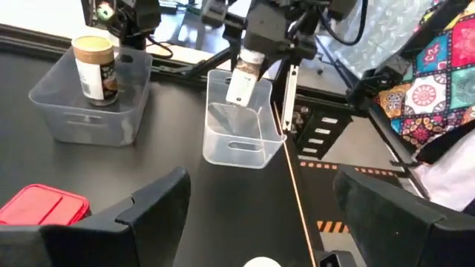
> How far must the end effector travel sideways and vertically to aim directly at the white label near (x=87, y=70)?
26.4 centimeters to the left; 2.3 centimeters up
> Distance the end effector must still advance to come level with the red box near (x=43, y=205)?
9.3 centimeters
> How far forward until the jaws are level with the white label near (x=87, y=70)?
31.2 centimeters
> From the jaws, how far left or right is the red box near (x=43, y=205)?
19.7 centimeters to the left
